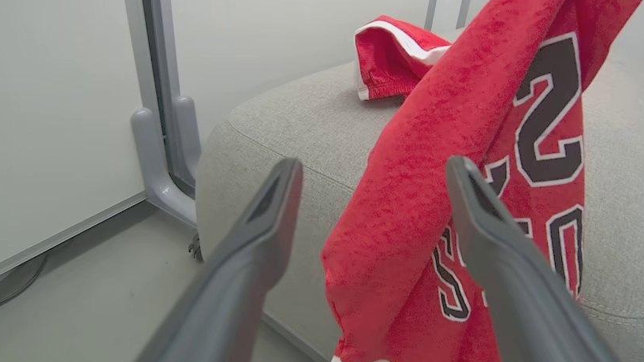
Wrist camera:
> Tell me: the point at (191, 236) or the point at (333, 182), which is nearer the camera? Format: JSON
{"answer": "point at (333, 182)"}
> What distance is the point at (63, 177) from the camera at? Give it in mm. Format: JSON
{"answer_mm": 650}
> Along the viewing direction, how far away is the point at (129, 164)? Give it in mm. Format: JSON
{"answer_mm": 732}
> What is the distance between the camera and the point at (140, 54)? Give it in mm. Format: JSON
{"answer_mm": 657}
> Guess how far the point at (310, 55) is from the lens. Give it in mm. Format: JSON
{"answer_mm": 973}
> Tell me the distance between the point at (333, 182) and the point at (63, 177). Give it in mm. Format: JSON
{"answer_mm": 482}
